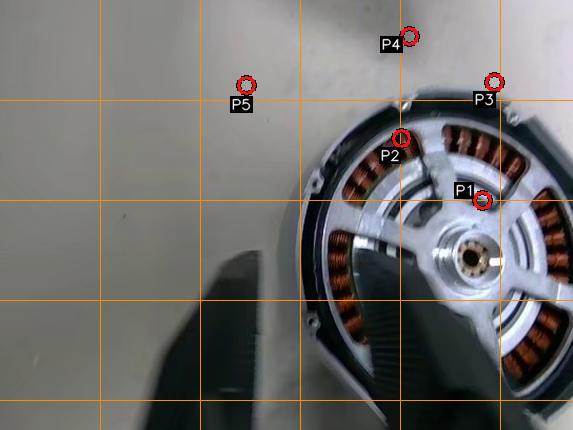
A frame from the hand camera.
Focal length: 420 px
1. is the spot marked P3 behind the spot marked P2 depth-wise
yes
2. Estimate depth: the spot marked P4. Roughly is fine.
16 cm
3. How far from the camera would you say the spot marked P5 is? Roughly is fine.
14 cm
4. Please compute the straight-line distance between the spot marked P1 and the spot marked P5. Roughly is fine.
8 cm
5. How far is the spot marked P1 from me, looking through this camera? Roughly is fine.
13 cm
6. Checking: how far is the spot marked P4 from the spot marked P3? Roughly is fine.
4 cm
